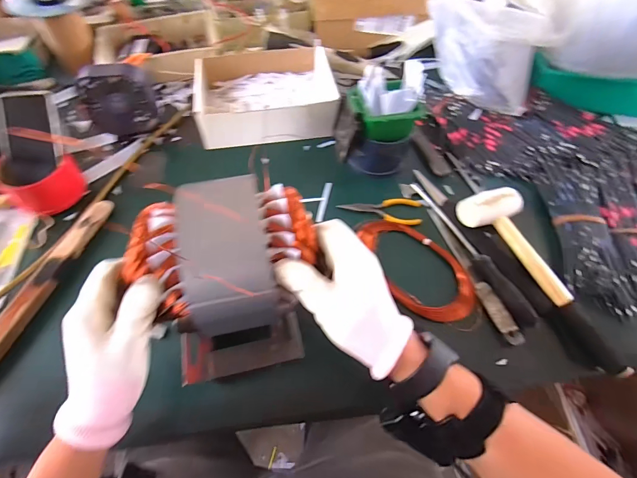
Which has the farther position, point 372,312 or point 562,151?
point 562,151

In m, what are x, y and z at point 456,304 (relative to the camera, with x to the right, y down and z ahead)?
(0.176, 0.082, 0.454)

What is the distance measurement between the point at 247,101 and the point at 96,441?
536 mm

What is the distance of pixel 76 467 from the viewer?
25.7 cm

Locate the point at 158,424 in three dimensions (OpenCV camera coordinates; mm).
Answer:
(-189, 215, 395)

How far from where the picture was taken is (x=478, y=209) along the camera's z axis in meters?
0.49

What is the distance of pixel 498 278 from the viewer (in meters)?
0.46

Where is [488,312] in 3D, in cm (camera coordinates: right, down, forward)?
(21.3, 9.2, 44.8)

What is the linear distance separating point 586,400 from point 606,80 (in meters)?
0.84

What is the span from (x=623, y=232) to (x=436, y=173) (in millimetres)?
256

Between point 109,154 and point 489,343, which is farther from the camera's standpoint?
point 109,154

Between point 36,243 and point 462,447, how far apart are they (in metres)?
0.58

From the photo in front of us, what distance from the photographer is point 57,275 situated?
17.15 inches

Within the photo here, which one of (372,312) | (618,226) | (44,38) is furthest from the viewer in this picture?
(44,38)

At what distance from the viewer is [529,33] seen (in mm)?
527

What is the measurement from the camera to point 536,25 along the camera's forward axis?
0.52m

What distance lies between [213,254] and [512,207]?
42.9 cm

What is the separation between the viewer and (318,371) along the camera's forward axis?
401 millimetres

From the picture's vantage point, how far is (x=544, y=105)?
639 mm

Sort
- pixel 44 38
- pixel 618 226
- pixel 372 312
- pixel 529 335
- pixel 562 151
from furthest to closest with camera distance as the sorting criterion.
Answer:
pixel 44 38
pixel 562 151
pixel 618 226
pixel 529 335
pixel 372 312

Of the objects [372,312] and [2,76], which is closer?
[372,312]

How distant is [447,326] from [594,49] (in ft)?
1.79

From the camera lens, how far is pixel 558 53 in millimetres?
630
